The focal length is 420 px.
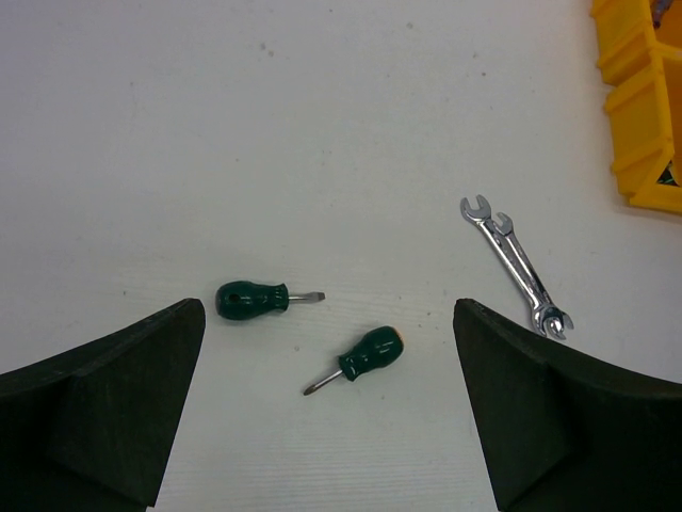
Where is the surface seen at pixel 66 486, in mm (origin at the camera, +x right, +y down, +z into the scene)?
(-52, 43, 78)

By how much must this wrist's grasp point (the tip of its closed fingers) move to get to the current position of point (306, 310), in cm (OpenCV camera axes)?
(-2.8, 2.8, 22.9)

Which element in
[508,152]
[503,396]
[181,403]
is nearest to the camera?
[503,396]

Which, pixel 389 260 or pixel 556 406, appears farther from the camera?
pixel 389 260

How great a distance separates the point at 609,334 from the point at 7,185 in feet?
1.973

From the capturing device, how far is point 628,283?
1.572ft

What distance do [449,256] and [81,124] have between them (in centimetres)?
36.9

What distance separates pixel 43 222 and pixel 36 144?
0.237 feet

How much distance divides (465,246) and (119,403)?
0.389 meters

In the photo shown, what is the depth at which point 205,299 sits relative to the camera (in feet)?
1.179

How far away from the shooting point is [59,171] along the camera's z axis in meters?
0.356

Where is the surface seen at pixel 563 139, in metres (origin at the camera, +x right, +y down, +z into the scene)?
(0.272, -0.152, 0.511)

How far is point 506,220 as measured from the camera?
0.454 m

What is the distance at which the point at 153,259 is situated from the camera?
1.171 feet

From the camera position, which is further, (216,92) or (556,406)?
(216,92)

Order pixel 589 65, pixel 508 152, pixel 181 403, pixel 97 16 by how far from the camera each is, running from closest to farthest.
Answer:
pixel 181 403
pixel 97 16
pixel 508 152
pixel 589 65

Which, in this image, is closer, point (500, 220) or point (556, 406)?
point (556, 406)

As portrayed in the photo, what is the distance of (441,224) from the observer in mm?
436

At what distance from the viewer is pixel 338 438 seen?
14.10 inches

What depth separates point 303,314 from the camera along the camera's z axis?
0.377 metres

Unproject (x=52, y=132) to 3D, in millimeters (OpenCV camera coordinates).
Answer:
(-257, -114, 363)

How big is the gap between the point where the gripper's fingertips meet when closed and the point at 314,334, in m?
0.232

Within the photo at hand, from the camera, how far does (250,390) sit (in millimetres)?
350

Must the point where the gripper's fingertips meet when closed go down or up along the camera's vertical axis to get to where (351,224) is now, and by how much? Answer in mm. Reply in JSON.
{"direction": "up", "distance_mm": 53}

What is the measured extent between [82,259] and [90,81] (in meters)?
0.171

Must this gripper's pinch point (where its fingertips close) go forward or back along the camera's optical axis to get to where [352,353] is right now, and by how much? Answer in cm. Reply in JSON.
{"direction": "forward", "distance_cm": 20.9}
